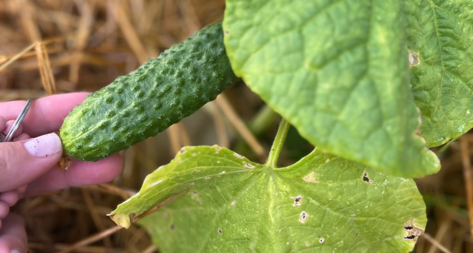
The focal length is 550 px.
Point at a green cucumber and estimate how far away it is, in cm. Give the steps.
Location: (149, 98)
Opposite edges: (65, 150), (225, 52)
Size in the image = sqrt((225 - 65)^2 + (150 - 52)^2) = 188 px
Physical size ≈ 8.0 cm
Depth = focal length * physical size / size in the image = 550 * 8.0 / 188 = 23.4 cm
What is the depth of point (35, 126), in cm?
24.7
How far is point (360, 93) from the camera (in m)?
0.183
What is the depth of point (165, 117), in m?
0.236
